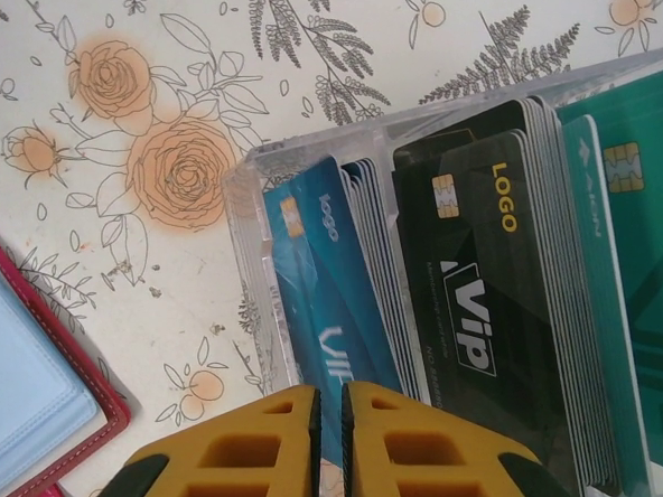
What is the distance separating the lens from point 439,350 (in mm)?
131

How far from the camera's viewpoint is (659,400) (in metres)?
0.104

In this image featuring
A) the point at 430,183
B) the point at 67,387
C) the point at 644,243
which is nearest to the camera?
the point at 644,243

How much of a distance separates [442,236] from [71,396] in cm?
13.9

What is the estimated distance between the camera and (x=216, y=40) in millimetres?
154

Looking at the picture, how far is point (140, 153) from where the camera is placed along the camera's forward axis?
15.7cm

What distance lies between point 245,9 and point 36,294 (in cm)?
12.7

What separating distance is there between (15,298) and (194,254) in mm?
64

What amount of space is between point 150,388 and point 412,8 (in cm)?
16.7

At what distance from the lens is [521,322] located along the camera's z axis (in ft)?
0.331

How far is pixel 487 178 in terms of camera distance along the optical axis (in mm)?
100

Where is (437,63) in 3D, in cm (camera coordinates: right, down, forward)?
(3.7, -6.5, 15.4)

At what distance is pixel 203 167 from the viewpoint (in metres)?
0.157

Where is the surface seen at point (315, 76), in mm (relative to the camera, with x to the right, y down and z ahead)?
(-6, -61, 155)

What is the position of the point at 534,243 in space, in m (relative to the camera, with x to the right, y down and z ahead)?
(0.043, -0.001, 0.093)

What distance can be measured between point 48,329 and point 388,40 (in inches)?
6.27

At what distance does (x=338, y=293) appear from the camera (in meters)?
0.111

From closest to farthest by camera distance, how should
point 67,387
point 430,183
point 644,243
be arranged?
point 644,243 → point 430,183 → point 67,387

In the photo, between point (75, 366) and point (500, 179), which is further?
point (75, 366)

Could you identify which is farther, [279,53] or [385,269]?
[279,53]

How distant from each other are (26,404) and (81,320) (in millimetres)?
33

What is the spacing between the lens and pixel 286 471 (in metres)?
0.060

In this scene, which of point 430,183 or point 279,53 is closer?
point 430,183
